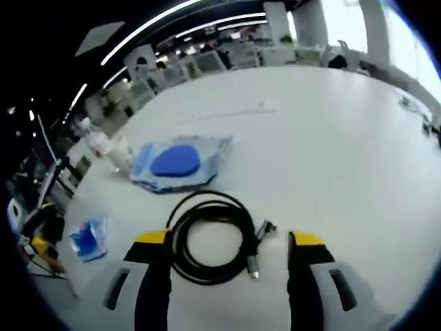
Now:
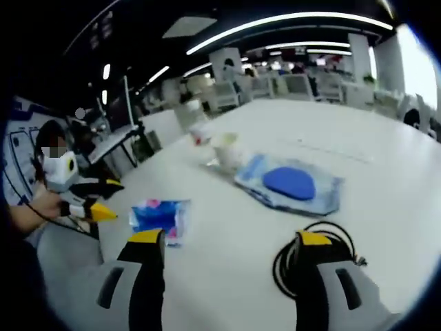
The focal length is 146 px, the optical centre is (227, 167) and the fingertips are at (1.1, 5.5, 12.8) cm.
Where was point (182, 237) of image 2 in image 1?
[104, 246]
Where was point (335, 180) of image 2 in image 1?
[221, 142]
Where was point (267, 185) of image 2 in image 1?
[154, 172]
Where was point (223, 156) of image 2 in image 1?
[116, 159]
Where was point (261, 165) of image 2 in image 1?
[151, 154]
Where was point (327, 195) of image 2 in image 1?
[209, 161]
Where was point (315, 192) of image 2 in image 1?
[199, 162]
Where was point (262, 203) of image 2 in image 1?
[152, 191]
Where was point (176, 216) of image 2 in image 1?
[92, 230]
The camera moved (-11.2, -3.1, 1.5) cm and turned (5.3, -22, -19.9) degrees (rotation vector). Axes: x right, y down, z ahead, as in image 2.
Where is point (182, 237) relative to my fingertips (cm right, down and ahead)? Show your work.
Match in image 1: (104, 246)
Lens distortion: large, but it mostly cancels out here
Corrected for the turn = (104, 246) rotated by (-5.3, 22, 19.9) degrees = (160, 214)
Parallax in y = 214 - 237 = -23 px
Pixels from centre = 214 - 167 = 47 px
Depth = (focal length * move down - pixels from centre * move ahead) / parallax = (146 * (-3.1) - 47 * 1.5) / (-23) = (-452.6 - 70.5) / (-23) = -523.1 / (-23) = 22.7 cm
Right of the camera: about -8.0 cm
Down from the camera: about 12.1 cm
Offset = (right, down, depth) - fingertips = (-8.0, 12.1, 22.7) - (1.1, 5.5, 12.8) = (-9.1, 6.6, 9.9) cm
Would closing now pinch that exact spot? no
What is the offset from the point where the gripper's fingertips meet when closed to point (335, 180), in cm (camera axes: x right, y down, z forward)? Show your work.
Match in image 1: (221, 142)
Lens distortion: too large to triangulate
Depth: about 22.9 cm
Right of the camera: about 21.1 cm
Down from the camera: about 2.4 cm
Offset = (right, down, depth) - fingertips = (21.1, 2.4, 22.9) - (1.1, 5.5, 12.8) = (20.0, -3.1, 10.1) cm
Would closing now pinch that exact spot? no
